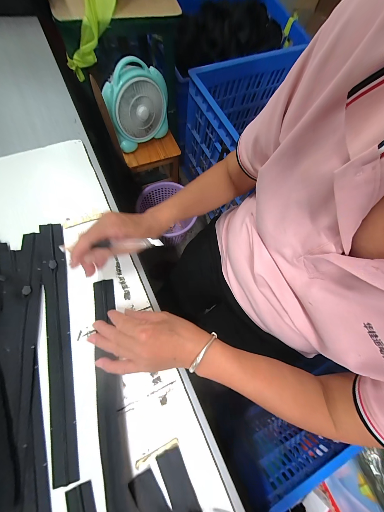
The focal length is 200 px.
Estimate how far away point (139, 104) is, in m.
0.646
